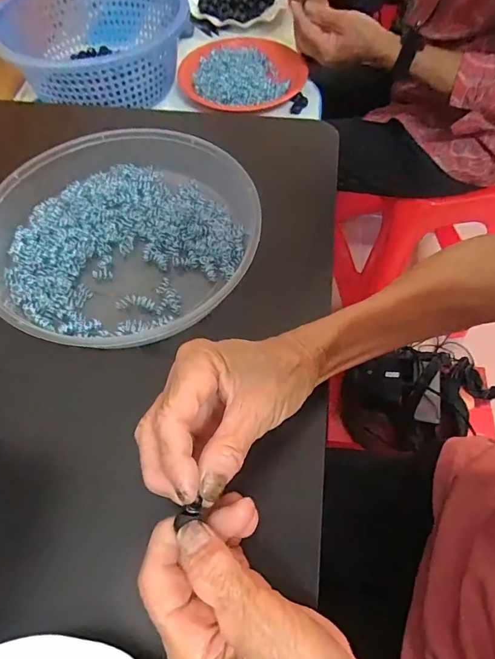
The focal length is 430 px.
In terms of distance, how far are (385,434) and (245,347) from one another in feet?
2.33

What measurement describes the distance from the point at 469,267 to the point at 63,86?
57.7cm

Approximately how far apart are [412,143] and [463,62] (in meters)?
0.15

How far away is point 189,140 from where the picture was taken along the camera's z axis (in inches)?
16.40

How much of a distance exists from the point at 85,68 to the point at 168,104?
0.15 meters

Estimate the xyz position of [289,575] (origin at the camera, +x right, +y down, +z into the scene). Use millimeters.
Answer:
(25, 147, 253)

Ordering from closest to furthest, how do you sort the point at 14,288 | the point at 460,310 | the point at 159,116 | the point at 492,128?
the point at 460,310, the point at 14,288, the point at 159,116, the point at 492,128

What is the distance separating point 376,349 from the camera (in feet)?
1.01

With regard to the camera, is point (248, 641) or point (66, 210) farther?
point (66, 210)

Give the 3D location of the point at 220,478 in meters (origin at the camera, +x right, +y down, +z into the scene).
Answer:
(-0.014, 0.078, 0.223)

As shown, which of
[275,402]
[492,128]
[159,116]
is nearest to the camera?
[275,402]

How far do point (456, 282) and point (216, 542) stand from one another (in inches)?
9.63

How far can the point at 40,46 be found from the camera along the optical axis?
0.71 meters

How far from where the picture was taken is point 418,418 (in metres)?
0.84

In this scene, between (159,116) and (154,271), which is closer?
(154,271)

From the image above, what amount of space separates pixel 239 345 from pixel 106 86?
1.705ft

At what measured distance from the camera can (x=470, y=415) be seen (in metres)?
0.91

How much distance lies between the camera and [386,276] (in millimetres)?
1041

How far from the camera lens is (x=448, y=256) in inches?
13.05

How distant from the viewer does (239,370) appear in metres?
0.25

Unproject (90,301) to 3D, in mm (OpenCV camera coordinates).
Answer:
(-130, -23, 358)

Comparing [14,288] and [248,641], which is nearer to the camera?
[248,641]

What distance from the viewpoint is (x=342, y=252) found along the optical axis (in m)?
1.03
